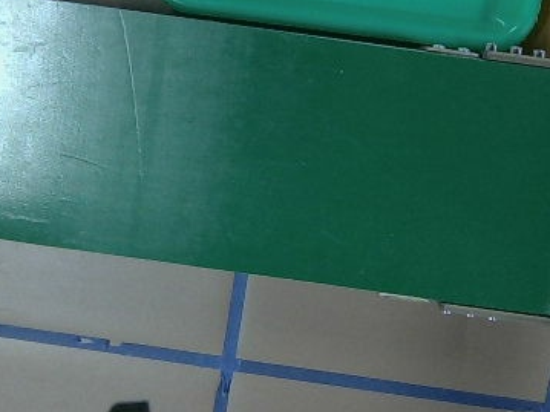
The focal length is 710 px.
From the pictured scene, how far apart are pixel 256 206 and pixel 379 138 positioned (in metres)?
0.085

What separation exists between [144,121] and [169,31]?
56 mm

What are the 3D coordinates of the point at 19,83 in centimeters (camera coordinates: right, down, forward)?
(-15.5, -7.4, 43.5)

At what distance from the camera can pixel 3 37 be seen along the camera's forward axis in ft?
1.413

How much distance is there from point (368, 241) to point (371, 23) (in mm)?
140

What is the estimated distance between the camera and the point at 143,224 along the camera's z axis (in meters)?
0.446

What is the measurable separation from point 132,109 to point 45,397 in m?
0.248

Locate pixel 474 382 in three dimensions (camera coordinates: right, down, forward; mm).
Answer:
(145, 128, 522)

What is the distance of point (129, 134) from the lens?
0.435 meters

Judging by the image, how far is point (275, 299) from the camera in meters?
0.522

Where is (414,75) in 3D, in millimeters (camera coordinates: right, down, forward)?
(82, -77, 414)

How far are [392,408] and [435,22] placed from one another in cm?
28.0

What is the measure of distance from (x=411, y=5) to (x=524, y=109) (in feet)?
0.366

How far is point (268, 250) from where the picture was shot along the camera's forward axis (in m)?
0.443

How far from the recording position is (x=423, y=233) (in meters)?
0.434

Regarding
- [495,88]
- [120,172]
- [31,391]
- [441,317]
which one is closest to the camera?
[495,88]

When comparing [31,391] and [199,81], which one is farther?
[31,391]

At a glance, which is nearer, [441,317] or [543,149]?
[543,149]

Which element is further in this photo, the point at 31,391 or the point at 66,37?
the point at 31,391

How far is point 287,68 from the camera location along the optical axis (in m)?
0.418

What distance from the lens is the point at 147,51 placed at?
1.388ft

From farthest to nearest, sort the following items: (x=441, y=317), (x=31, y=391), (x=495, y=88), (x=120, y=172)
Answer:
(x=31, y=391) → (x=441, y=317) → (x=120, y=172) → (x=495, y=88)

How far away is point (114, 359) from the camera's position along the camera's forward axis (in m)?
0.540
